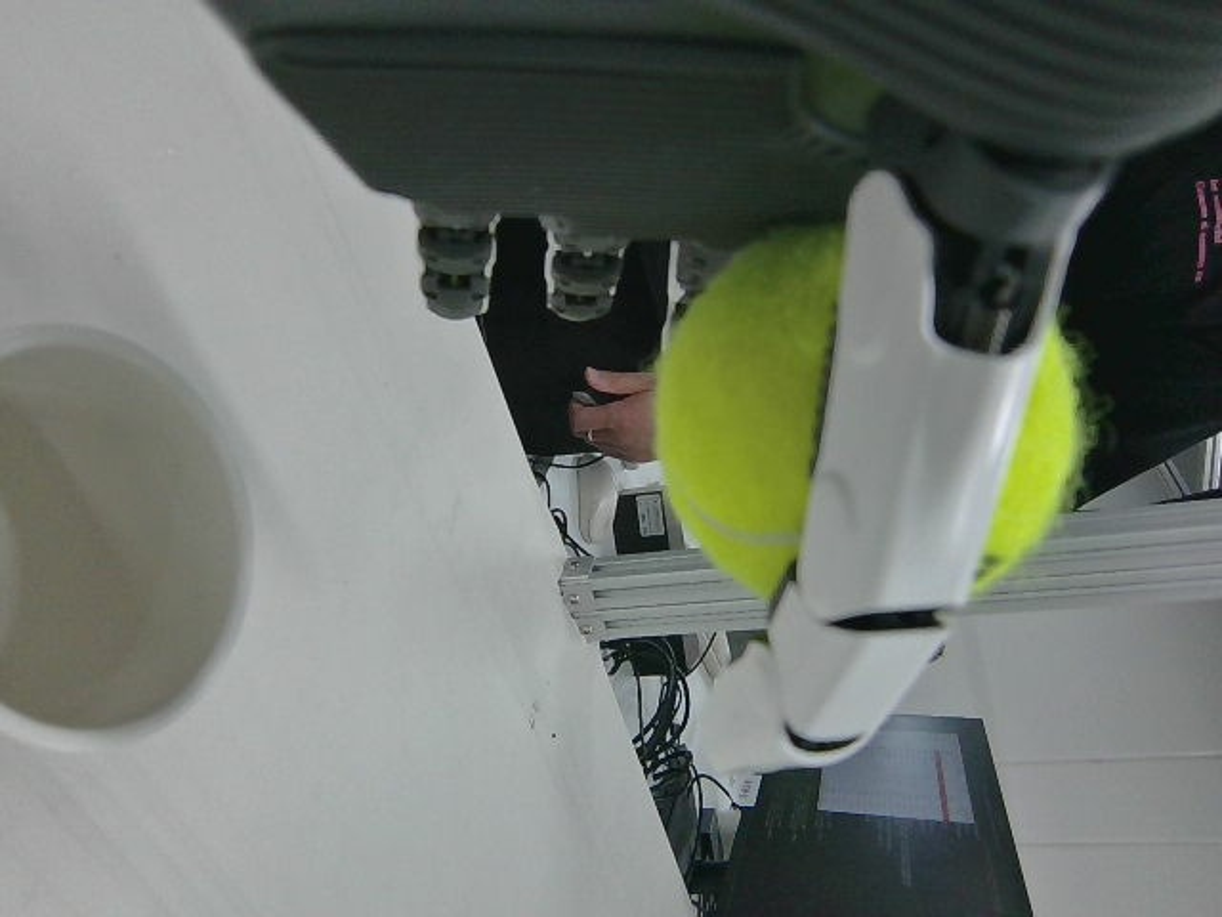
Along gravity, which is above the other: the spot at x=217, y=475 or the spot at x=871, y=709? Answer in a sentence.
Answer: Of the spot at x=217, y=475 and the spot at x=871, y=709, the spot at x=871, y=709 is higher.
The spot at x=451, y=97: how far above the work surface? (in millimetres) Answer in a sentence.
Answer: Measured up from the work surface, the spot at x=451, y=97 is at 227mm.
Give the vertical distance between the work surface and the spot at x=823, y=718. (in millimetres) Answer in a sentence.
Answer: Measured up from the work surface, the spot at x=823, y=718 is at 249mm.
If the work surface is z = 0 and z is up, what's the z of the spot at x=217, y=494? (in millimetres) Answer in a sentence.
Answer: Measured up from the work surface, the spot at x=217, y=494 is at 87mm.
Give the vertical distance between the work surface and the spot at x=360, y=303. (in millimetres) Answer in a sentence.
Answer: Measured up from the work surface, the spot at x=360, y=303 is at 0mm.
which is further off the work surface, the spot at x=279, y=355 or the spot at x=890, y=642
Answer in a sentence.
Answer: Of the spot at x=279, y=355 and the spot at x=890, y=642, the spot at x=890, y=642 is higher.
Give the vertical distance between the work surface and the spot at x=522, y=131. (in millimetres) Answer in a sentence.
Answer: Relative to the work surface, the height of the spot at x=522, y=131 is 231mm.
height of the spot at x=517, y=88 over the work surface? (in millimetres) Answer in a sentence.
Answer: Relative to the work surface, the height of the spot at x=517, y=88 is 233mm.
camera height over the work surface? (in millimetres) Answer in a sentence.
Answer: The lens's height over the work surface is 261mm.
